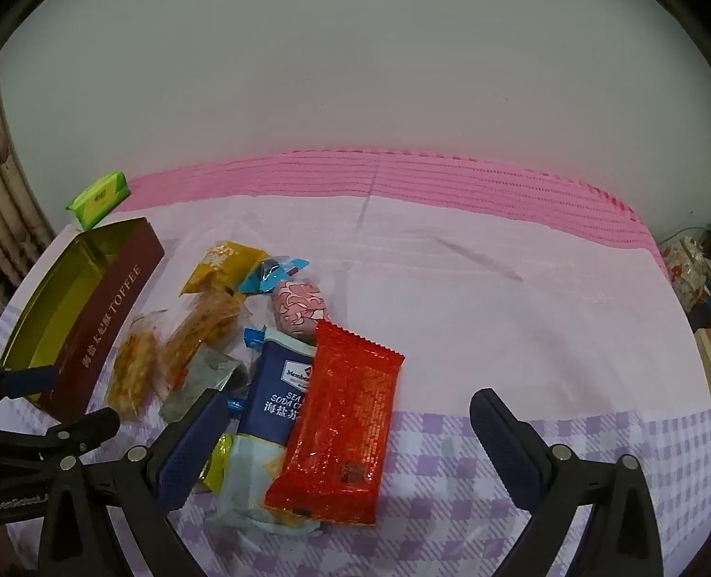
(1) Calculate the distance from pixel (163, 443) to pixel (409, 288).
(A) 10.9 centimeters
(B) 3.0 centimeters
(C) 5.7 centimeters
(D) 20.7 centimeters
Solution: D
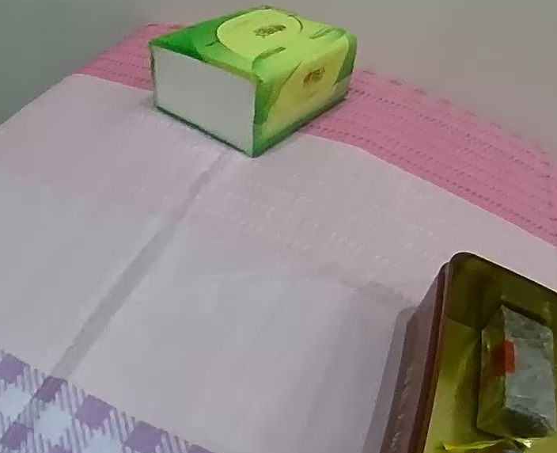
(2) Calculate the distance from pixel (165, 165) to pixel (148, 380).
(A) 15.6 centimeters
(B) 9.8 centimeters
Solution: A
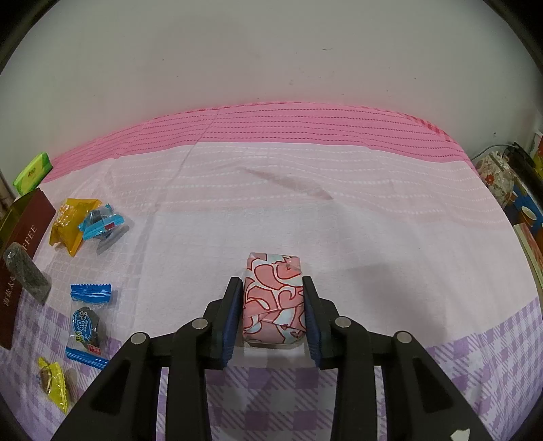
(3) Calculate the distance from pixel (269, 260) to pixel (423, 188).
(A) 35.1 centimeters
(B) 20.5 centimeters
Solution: B
